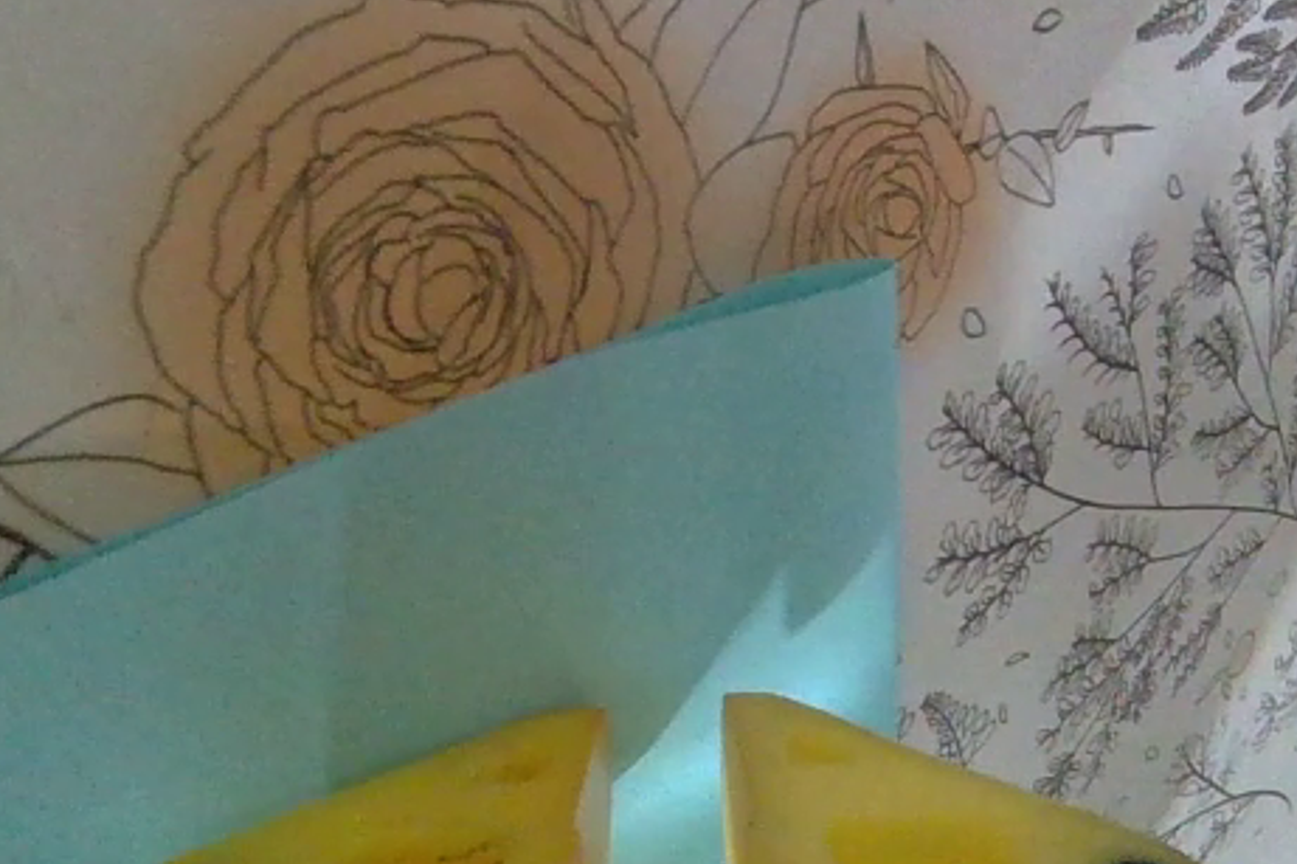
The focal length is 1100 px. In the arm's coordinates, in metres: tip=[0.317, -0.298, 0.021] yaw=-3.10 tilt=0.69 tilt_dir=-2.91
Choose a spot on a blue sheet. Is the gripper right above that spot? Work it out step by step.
Blue sheet: pixel (440, 603)
Going straight down, the gripper lands at: (657, 745)
Offset right in the picture ≈ -0.019 m
Offset up in the picture ≈ 0.022 m
Picture right, in the arm's axes = (cos(yaw), sin(yaw)) = (cos(-3.10), sin(-3.10)) = (-0.999, -0.042)
Picture up, in the arm's axes = (-sin(yaw), cos(yaw)) = (0.042, -0.999)
Move = offset right × picture right + offset up × picture up = -0.019 × (-0.999, -0.042) + 0.022 × (0.042, -0.999) = (0.020, -0.021) m
Goal = tip + move = (0.317, -0.298) + (0.020, -0.021) = (0.337, -0.319) m
Length of the move = √(0.020² + (-0.021)²) = 0.029 m
Lined up (within 0.02 m)? 0.029 ≥ 0.02, so no
